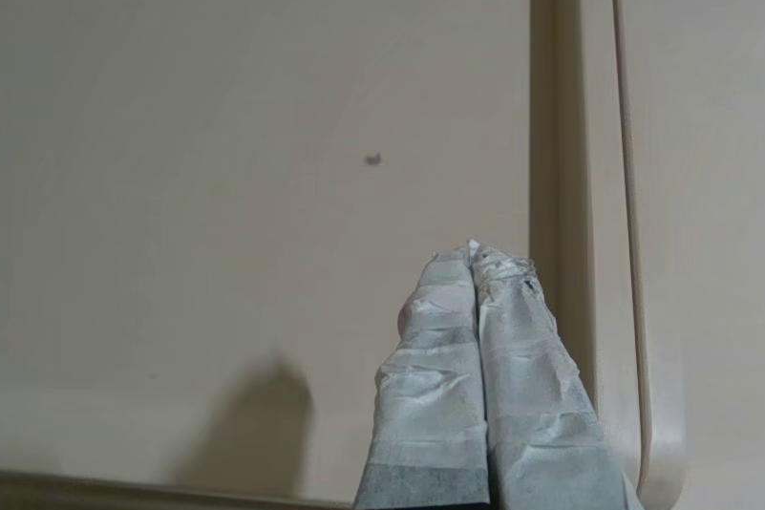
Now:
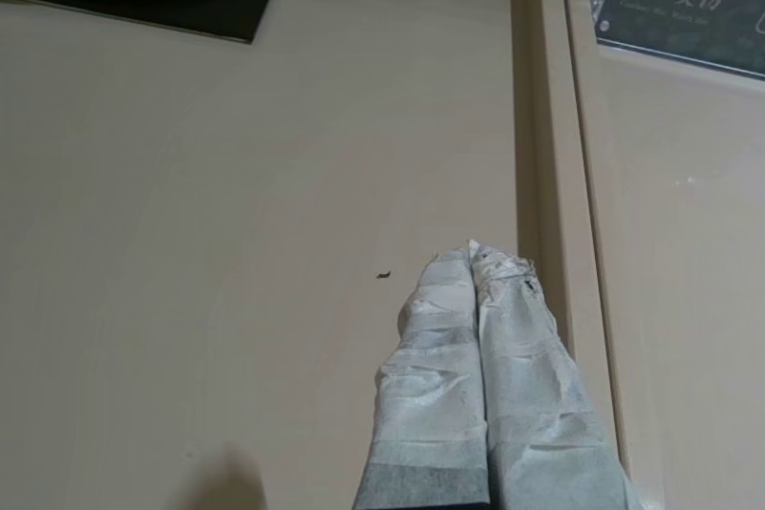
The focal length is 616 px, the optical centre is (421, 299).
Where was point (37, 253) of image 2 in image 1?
out of view
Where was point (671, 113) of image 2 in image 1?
out of view
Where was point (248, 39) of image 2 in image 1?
out of view
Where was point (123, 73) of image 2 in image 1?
out of view
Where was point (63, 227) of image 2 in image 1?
out of view
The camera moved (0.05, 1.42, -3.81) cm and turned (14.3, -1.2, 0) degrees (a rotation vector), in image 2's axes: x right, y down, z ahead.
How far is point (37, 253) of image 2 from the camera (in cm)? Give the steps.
Same point in image 1: out of view, so can't triangulate
Depth by eye ≈ 25.6 cm
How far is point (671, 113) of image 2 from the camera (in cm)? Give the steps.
Same point in image 1: out of view, so can't triangulate
Depth by eye ≈ 37.0 cm
